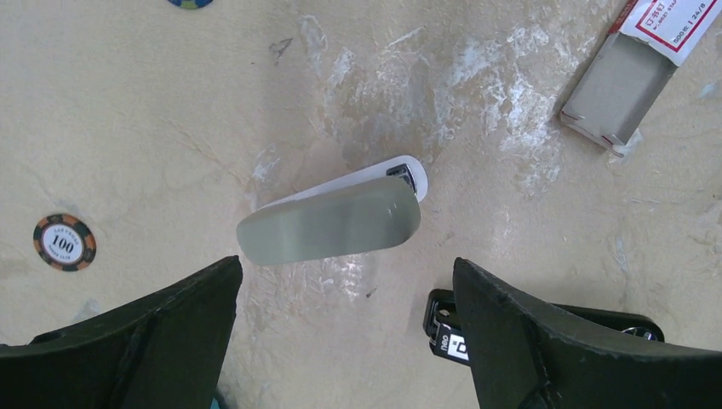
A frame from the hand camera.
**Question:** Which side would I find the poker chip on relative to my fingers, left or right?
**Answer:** Left

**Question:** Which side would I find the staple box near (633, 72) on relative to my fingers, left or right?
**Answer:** Right

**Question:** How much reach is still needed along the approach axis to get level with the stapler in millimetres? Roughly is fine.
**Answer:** 20 mm

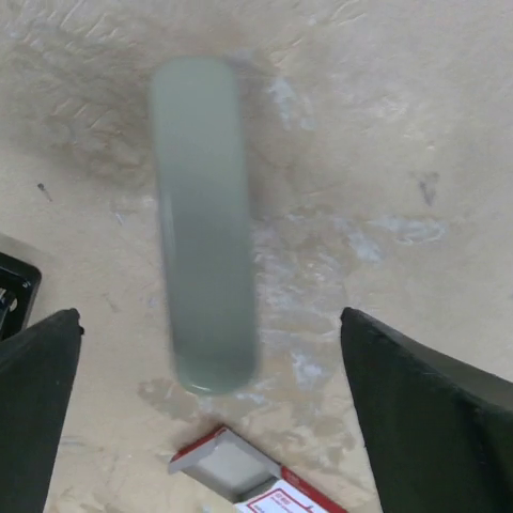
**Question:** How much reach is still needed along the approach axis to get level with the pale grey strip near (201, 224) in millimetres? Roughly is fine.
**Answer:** 20 mm

